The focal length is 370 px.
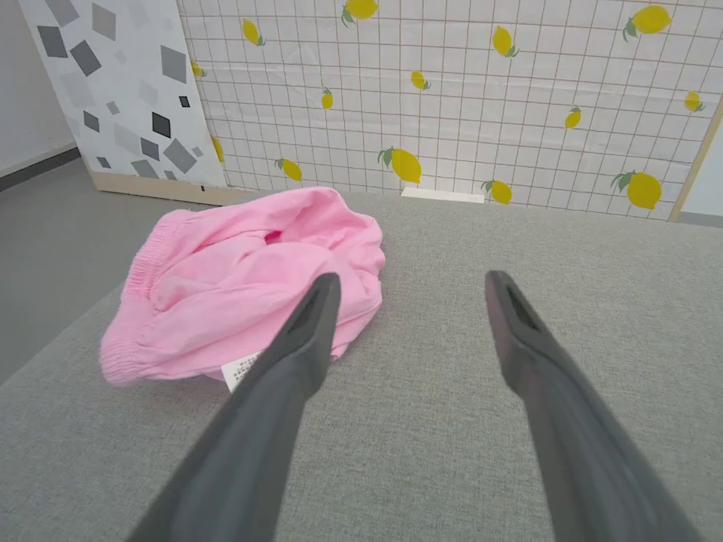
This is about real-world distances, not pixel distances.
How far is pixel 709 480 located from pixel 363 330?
0.737ft

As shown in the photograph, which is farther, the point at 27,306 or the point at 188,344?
the point at 27,306

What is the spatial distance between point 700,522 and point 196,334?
0.920 feet

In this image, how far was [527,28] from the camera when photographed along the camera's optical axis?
690mm

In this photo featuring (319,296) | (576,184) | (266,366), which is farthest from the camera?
(576,184)

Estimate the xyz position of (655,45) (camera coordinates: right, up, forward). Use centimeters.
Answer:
(57.5, 44.4, 63.3)

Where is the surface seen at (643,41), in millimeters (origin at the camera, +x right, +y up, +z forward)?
(551, 453, 636)

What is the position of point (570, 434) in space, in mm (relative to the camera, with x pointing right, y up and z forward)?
(35, -28, 59)

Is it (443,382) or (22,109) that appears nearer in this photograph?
(443,382)

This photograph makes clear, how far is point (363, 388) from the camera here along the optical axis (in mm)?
243

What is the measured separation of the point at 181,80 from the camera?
1001 mm

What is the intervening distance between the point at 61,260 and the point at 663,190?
1.593 m

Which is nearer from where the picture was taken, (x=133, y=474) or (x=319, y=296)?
(x=319, y=296)

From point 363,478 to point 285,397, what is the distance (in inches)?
6.08

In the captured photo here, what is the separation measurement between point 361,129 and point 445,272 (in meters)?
0.706

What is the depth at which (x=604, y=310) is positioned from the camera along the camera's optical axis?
27.5 centimetres

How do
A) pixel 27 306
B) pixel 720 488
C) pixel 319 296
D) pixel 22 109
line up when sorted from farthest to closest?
pixel 22 109 > pixel 27 306 > pixel 720 488 > pixel 319 296

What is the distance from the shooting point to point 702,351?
23.4cm

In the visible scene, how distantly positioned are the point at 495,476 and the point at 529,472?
0.019 metres

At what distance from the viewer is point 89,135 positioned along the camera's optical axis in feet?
4.020

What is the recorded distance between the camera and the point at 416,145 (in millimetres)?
909

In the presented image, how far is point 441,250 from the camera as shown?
35.7cm

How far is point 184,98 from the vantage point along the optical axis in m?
1.032
